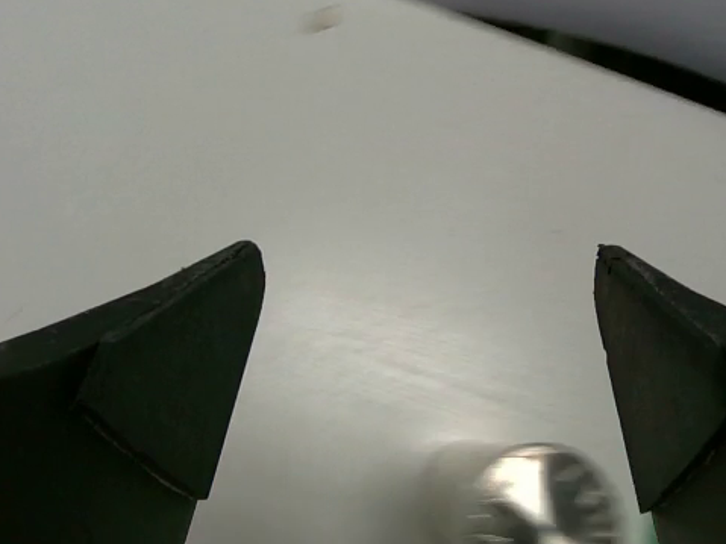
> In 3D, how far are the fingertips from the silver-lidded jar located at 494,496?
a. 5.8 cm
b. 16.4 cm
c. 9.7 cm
b
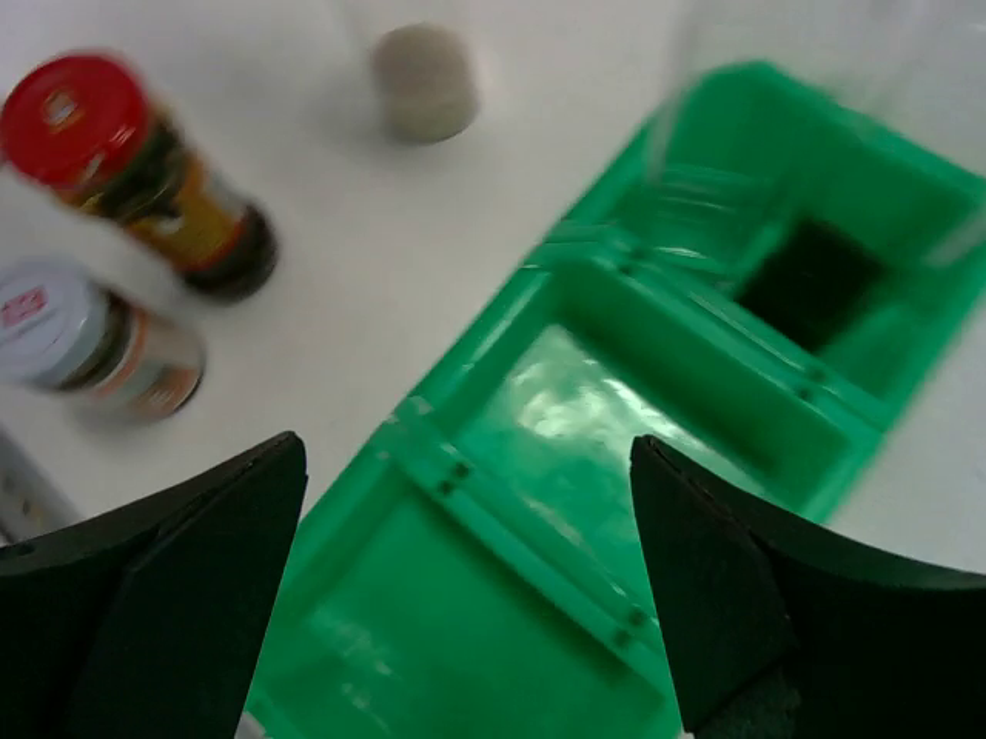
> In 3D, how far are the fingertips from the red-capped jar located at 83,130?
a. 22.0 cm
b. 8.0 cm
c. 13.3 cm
a
